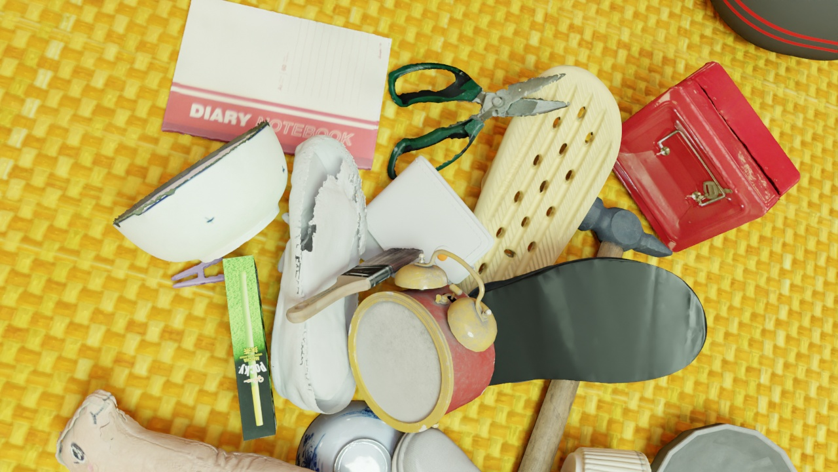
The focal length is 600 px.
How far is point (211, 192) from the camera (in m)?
0.486
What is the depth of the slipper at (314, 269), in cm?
54.7
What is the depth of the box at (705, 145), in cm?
63.9
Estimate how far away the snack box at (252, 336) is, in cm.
52.8
